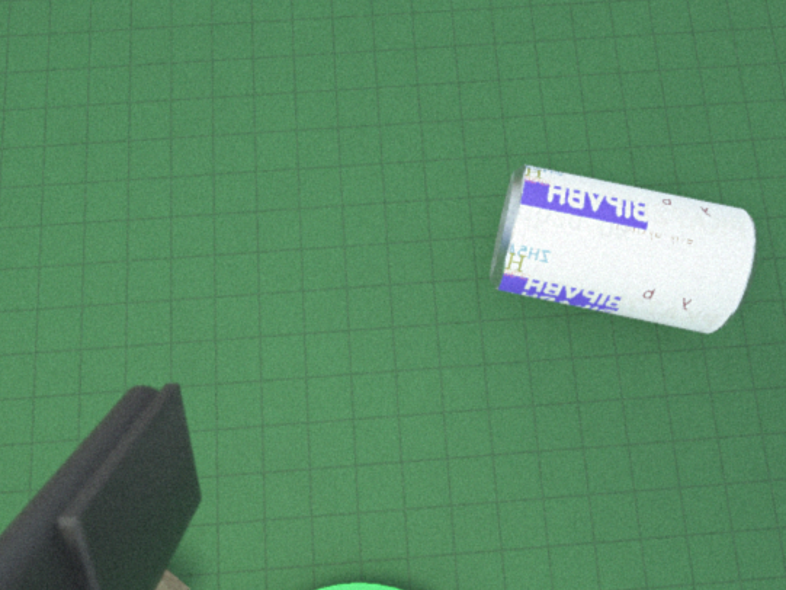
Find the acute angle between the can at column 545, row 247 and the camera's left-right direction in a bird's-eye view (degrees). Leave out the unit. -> 13
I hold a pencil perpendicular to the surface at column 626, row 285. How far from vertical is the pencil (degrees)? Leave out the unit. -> 50
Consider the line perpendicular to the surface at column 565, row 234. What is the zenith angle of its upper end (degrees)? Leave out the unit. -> 17
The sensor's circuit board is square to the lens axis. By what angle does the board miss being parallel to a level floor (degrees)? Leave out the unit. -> 14
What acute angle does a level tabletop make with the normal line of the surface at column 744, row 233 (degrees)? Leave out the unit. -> 73
